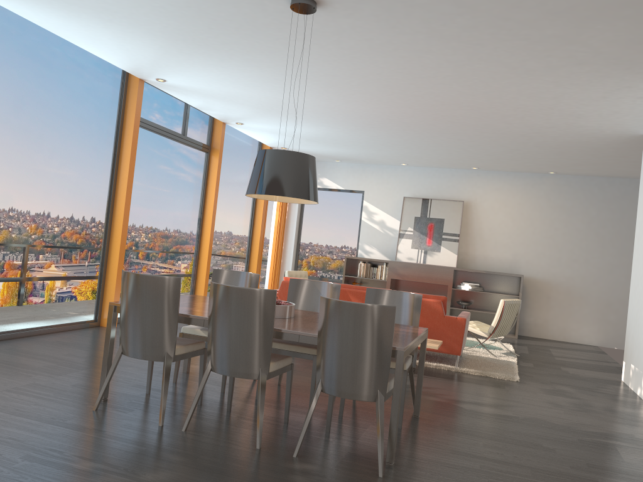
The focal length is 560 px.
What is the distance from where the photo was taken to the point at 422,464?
343cm

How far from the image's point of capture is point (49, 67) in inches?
232

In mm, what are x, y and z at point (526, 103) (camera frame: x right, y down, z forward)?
(2340, -1510, 6355)

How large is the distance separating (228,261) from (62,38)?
503cm

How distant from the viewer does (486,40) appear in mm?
4689

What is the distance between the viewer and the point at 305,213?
12.3 metres

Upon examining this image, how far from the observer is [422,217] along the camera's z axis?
11.2 meters

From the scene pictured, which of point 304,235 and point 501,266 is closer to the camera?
point 501,266

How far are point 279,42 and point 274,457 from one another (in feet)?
12.1

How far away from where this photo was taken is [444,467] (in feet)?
11.2

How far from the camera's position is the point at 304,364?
595 centimetres

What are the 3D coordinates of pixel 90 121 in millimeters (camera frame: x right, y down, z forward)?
(-2709, -1347, 6537)

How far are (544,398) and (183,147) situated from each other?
5.97 m

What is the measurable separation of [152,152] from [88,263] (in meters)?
1.85

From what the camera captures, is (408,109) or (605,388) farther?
(408,109)

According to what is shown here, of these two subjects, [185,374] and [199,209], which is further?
[199,209]

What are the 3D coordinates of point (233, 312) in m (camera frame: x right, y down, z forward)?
(-0.55, 0.48, 3.49)

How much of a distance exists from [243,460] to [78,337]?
372 cm

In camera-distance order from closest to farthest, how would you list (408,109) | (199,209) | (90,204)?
1. (90,204)
2. (408,109)
3. (199,209)

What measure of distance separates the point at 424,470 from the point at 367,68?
394 cm

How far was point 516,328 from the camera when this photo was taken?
1010 cm

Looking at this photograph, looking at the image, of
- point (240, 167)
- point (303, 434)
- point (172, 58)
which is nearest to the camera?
point (303, 434)

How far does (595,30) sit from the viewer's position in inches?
169
